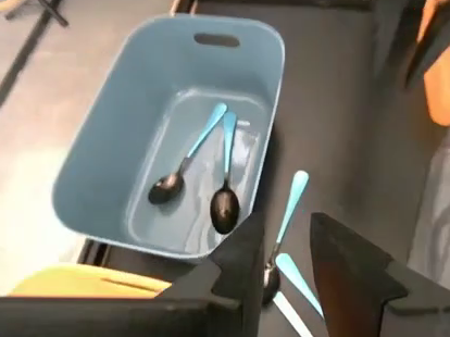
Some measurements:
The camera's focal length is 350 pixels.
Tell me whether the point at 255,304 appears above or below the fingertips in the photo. Below
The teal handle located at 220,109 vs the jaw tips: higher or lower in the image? Higher
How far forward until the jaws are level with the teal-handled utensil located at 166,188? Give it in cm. 29.9cm
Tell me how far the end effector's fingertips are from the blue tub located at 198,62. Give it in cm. 42.3cm
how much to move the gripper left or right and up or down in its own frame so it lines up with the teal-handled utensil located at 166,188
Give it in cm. 11.7cm left / 11.8cm down
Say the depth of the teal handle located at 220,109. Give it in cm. 49.8cm
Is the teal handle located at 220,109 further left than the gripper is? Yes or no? Yes
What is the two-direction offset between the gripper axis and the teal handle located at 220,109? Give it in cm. 5.8cm left / 3.9cm down
